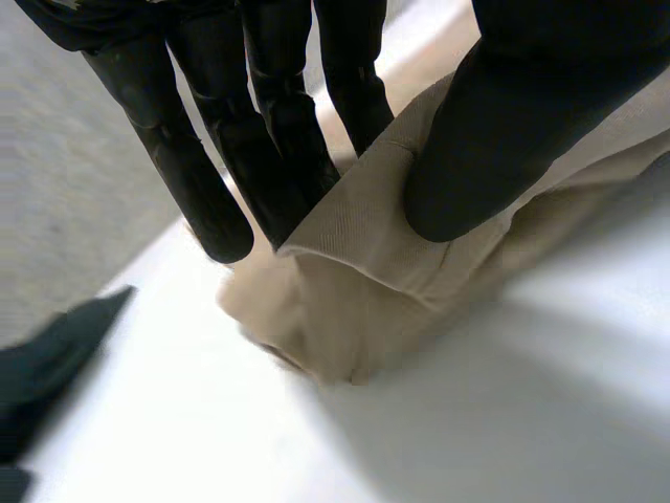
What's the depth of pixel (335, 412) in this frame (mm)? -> ~159 mm
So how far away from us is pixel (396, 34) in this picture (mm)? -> ~622 mm
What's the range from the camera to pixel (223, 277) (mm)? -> ~321 mm
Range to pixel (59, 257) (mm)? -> ~556 mm
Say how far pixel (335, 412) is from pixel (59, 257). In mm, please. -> ~551 mm
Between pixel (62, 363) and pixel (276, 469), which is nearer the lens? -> Pixel (276, 469)
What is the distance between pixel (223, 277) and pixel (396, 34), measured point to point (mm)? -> ~498 mm
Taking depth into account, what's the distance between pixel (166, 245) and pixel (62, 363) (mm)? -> ~228 mm
